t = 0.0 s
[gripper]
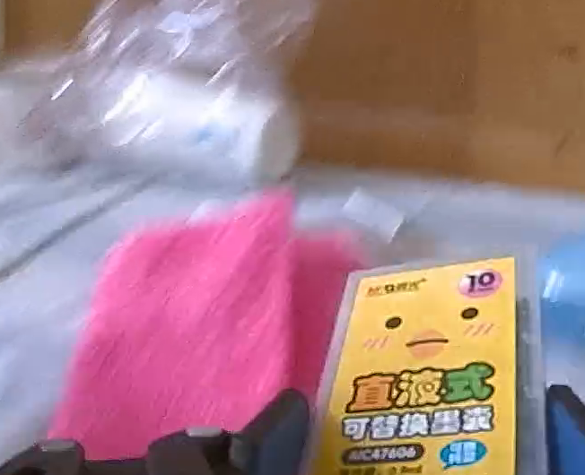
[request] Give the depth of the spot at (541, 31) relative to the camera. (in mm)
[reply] 507 millimetres
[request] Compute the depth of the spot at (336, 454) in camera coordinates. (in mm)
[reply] 124 millimetres
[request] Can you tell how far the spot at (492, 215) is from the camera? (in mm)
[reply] 441 millimetres
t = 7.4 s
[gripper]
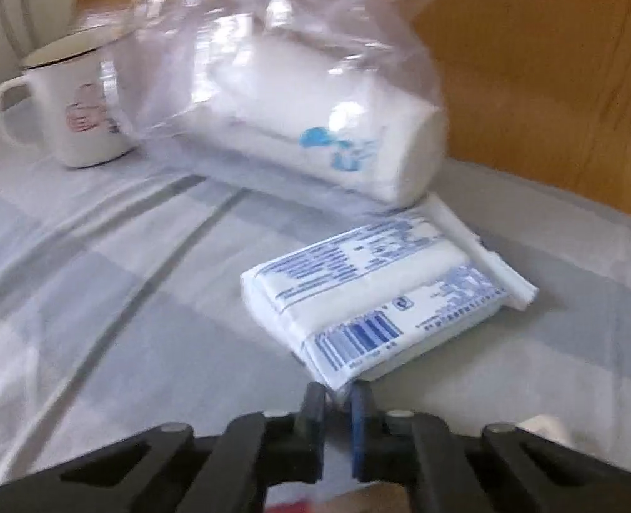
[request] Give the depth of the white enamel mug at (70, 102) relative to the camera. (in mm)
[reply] 307 millimetres
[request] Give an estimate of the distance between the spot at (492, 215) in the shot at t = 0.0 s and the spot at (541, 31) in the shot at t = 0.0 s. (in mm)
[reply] 185 millimetres
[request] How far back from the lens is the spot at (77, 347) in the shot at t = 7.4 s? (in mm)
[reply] 217 millimetres
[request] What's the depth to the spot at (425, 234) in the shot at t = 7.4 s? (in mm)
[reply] 223 millimetres
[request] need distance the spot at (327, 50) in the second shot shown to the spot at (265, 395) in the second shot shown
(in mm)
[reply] 178 millimetres
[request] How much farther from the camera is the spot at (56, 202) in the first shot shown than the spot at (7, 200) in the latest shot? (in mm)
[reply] 170 millimetres
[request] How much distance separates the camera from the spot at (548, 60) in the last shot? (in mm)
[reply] 298 millimetres
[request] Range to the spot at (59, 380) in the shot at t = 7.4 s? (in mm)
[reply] 202 millimetres
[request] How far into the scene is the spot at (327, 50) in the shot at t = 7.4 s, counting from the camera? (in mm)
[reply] 232 millimetres
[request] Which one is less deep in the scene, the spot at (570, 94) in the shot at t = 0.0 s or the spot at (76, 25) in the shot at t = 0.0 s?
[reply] the spot at (570, 94) in the shot at t = 0.0 s
